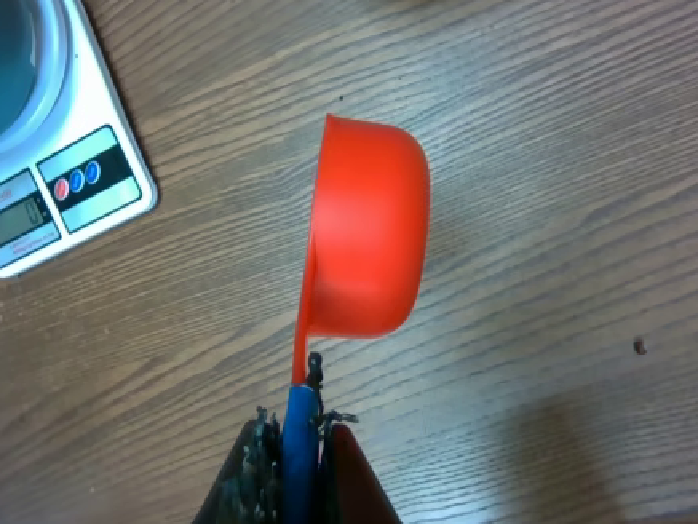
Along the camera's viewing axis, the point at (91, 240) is 0.372 m out.
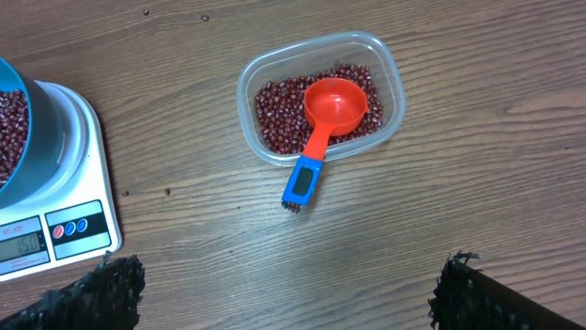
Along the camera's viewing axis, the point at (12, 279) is 0.360 m out.
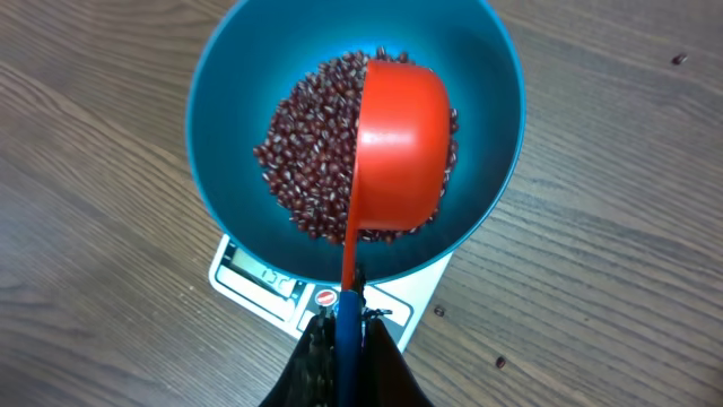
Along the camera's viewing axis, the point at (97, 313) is 0.307 m out.
